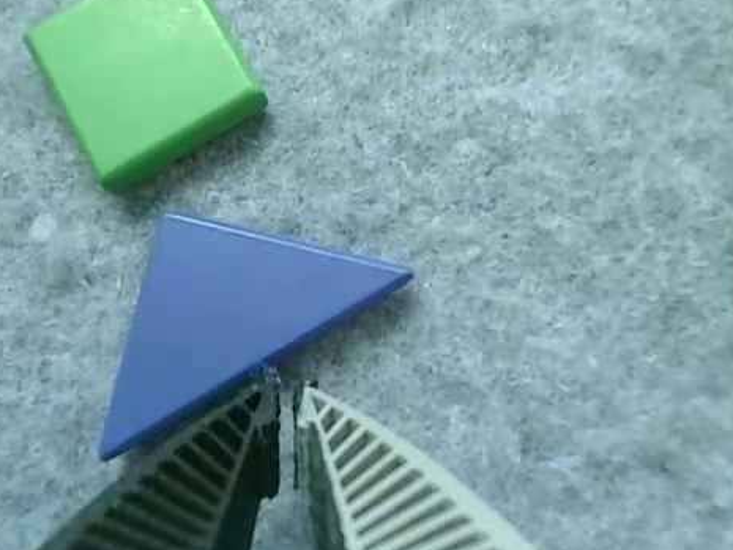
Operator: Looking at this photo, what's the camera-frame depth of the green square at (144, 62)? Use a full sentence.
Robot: Relative to the camera, the green square at (144, 62) sits at a depth of 13.3 cm.
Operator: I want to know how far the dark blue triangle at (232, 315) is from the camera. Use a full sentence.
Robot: The z-distance from the camera to the dark blue triangle at (232, 315) is 12.5 cm.
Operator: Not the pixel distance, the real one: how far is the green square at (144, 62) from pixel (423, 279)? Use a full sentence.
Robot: Pixel (423, 279) lies at a distance from the green square at (144, 62) of about 6.7 cm.
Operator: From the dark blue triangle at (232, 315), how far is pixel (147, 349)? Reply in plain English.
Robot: Straight-line distance, the dark blue triangle at (232, 315) to pixel (147, 349): 1.7 cm.
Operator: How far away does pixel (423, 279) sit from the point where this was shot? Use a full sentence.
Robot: Pixel (423, 279) has a depth from the camera of 13.5 cm.
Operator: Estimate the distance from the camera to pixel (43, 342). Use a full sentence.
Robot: Pixel (43, 342) is at a depth of 13.5 cm.
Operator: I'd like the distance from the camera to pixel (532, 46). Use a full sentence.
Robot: The z-distance from the camera to pixel (532, 46) is 14.0 cm.
